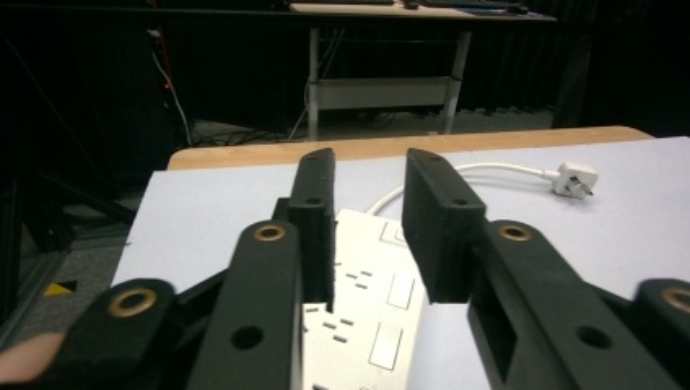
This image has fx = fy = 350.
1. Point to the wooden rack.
This image doesn't seem to have a wooden rack in it.
2. Where in the image do you see a white power strip, and how far from the camera (in cm)?
(370,309), 22.9 cm
